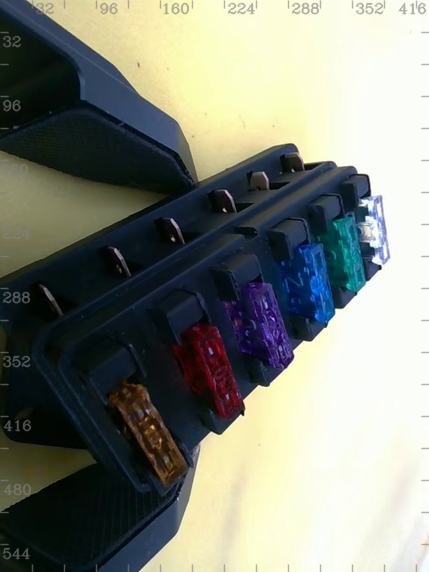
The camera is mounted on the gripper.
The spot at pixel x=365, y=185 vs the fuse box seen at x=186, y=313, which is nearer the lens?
fuse box seen at x=186, y=313
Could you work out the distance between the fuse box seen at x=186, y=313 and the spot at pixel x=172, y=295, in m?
0.005
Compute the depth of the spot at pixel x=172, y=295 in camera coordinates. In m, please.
0.072
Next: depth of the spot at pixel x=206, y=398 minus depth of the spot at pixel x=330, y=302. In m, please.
-0.022
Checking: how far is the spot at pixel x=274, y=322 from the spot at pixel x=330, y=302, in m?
0.025
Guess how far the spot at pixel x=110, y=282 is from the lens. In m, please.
0.076
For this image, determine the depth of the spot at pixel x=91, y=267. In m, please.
0.075
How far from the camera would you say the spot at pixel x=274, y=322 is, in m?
0.082
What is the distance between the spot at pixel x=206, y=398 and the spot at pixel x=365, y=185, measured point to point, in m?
0.080
